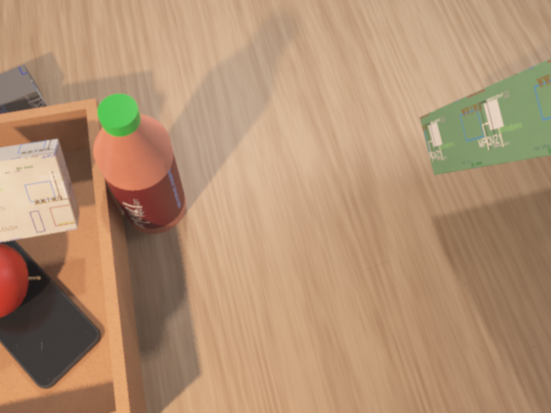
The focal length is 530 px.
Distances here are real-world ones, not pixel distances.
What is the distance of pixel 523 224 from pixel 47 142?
0.471 metres

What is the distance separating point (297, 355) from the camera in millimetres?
498

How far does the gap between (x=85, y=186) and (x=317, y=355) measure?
293mm

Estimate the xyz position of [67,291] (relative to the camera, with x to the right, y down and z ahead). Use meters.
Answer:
(-0.202, 0.082, 0.508)

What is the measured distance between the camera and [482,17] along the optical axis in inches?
26.43

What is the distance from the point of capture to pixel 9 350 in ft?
1.561

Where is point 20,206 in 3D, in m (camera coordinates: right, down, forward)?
(-0.218, 0.000, 0.445)

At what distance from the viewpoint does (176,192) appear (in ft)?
1.617

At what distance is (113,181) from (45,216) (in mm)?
77

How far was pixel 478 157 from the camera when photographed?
413 millimetres

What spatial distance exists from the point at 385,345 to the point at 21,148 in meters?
0.371

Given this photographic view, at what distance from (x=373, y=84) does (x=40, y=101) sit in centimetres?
37.5

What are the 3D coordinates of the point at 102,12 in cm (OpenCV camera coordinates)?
(-21.4, -24.1, 65.0)

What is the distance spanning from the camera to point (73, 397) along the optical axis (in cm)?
47.1

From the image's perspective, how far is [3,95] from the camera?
55.0 centimetres

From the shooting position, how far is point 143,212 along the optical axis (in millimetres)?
487

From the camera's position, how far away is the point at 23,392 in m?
0.470
